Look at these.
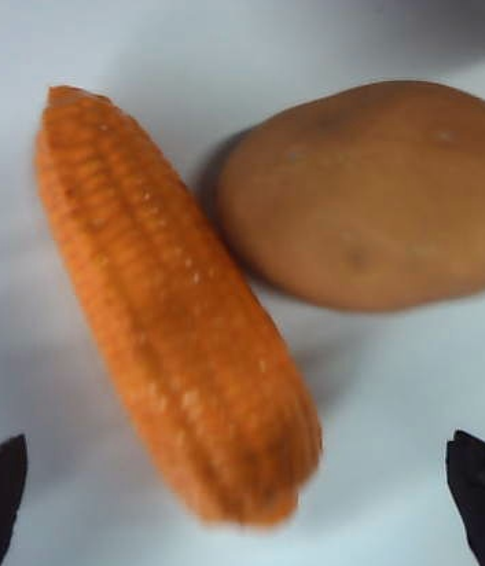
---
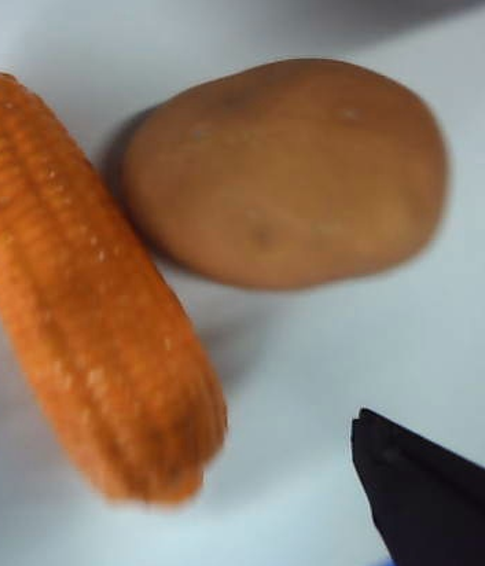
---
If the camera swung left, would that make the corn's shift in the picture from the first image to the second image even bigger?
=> No.
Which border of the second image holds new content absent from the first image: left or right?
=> Right.
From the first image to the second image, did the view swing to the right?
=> Yes.
